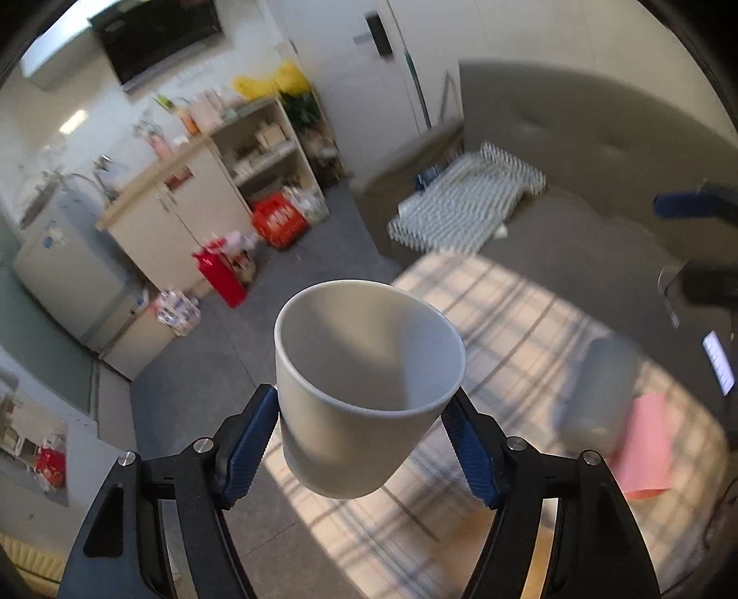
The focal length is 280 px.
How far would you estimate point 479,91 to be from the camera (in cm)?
69.3

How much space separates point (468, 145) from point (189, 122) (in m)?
1.527

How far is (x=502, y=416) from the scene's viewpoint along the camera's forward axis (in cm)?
24.8

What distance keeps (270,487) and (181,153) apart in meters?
1.542

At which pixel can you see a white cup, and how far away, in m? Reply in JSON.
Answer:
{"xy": [364, 387], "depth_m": 0.141}

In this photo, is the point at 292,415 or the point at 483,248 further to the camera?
the point at 483,248

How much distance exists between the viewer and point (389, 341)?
0.439 ft

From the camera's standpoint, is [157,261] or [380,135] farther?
[380,135]

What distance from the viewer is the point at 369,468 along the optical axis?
0.327ft

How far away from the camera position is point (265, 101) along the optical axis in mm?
1239

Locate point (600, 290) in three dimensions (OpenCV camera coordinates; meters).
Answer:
(0.565, -0.059, 0.481)

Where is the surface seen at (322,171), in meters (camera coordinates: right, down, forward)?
(-0.260, -1.030, 1.837)

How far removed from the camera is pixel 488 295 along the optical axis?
34.2cm

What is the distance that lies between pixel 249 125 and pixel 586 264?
1.855 metres

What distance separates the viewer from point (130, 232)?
3.524 ft

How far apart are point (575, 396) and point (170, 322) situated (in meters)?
1.655

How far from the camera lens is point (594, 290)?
48.9 centimetres

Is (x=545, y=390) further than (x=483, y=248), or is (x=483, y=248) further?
(x=483, y=248)
